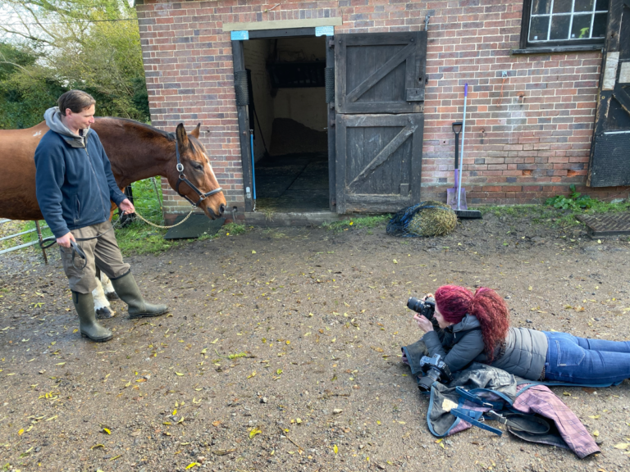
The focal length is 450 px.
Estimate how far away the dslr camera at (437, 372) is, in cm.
302.1
